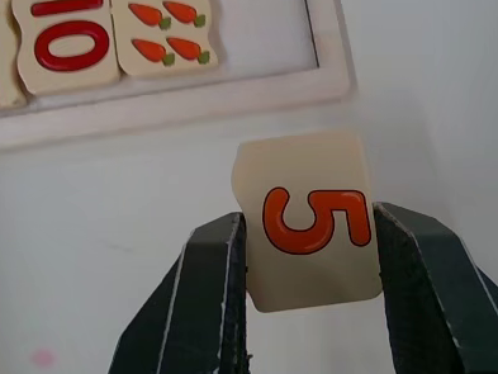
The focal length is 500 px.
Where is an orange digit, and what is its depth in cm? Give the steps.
Position in the image: (321, 233)
Endpoints: (317, 190), (317, 251)
Size in the image = 251 − 190 = 61 px
Physical size ≈ 1.2 cm
Depth = focal length × physical size ÷ size in the image = 500 × 1.2 ÷ 61 = 9.8 cm
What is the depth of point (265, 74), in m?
0.145
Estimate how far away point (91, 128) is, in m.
0.142
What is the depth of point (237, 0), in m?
0.146
